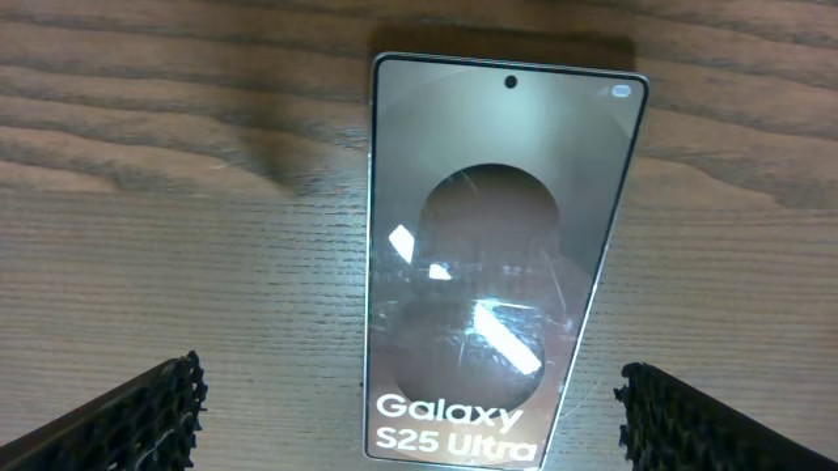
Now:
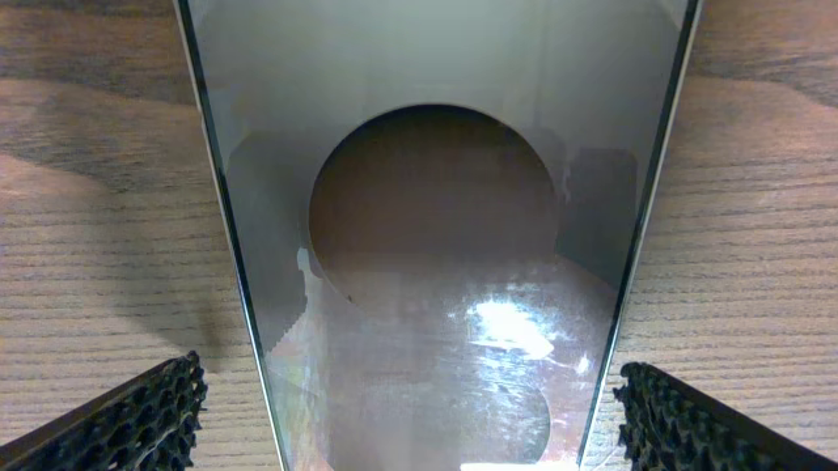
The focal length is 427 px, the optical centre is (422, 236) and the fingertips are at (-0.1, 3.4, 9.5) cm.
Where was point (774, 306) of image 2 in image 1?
[691, 300]
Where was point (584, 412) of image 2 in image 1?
[567, 357]
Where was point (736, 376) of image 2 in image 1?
[669, 346]
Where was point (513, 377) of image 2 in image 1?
[524, 329]
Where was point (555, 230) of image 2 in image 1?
[557, 240]
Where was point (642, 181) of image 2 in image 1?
[609, 214]
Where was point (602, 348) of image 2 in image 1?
[581, 315]
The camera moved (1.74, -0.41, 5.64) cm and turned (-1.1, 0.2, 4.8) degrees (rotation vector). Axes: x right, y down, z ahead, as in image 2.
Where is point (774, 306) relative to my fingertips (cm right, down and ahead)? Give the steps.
In image 1: (691, 300)
Lens distortion: small
Corrected for the turn = (691, 300) rotated by (1.1, -0.2, -4.8) degrees = (692, 269)
Shift in x = 692 - 774 = -82 px
Pixels from centre = 692 - 422 = 270 px
Depth = (focal length * move right - pixels from centre * move ahead) / shift = (427 * 1.74 - 270 * 5.64) / (-82) = (742.98 - 1522.8) / (-82) = -779.82 / (-82) = 9.5 cm
Right of the camera = (x - centre x) * depth / focal length = (774 - 422) * 9.5 / 427 = 7.8 cm
Down from the camera = (y - centre y) * depth / focal length = (306 - 236) * 9.5 / 427 = 1.6 cm
From the fingertips = (right, down, depth) - fingertips = (7.8, 1.6, 9.5) - (-0.1, 3.4, 9.5) = (7.9, -1.8, 0.0) cm
Between the fingers? no
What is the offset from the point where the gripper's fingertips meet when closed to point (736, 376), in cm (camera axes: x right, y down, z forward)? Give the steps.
In image 1: (669, 346)
Lens distortion: small
Corrected for the turn = (669, 346) rotated by (1.1, -0.2, -4.8) degrees = (674, 316)
Shift in x = 674 - 736 = -62 px
Pixels from centre = 674 - 422 = 252 px
Depth = (focal length * move right - pixels from centre * move ahead) / shift = (427 * 1.74 - 252 * 5.64) / (-62) = (742.98 - 1421.28) / (-62) = -678.3 / (-62) = 10.9 cm
Right of the camera = (x - centre x) * depth / focal length = (736 - 422) * 10.9 / 427 = 8.0 cm
Down from the camera = (y - centre y) * depth / focal length = (376 - 236) * 10.9 / 427 = 3.6 cm
From the fingertips = (right, down, depth) - fingertips = (8.0, 3.6, 10.9) - (-0.1, 3.4, 9.5) = (8.1, 0.2, 1.4) cm
Between the fingers? no
